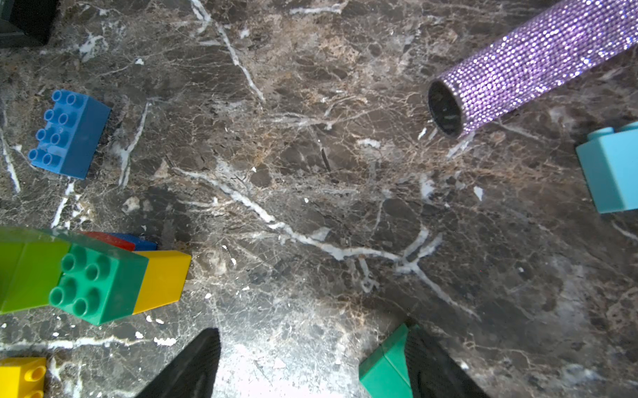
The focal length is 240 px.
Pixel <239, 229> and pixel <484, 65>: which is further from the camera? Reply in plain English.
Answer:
Of pixel <239, 229> and pixel <484, 65>, the one farther from the camera is pixel <239, 229>.
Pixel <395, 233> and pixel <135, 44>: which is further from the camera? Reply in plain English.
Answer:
Of pixel <395, 233> and pixel <135, 44>, the one farther from the camera is pixel <135, 44>.
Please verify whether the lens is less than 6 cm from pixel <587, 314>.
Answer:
No
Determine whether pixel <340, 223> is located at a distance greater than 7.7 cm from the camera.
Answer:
Yes
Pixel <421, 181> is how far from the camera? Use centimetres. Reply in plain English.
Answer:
The depth of pixel <421, 181> is 16.0 cm.
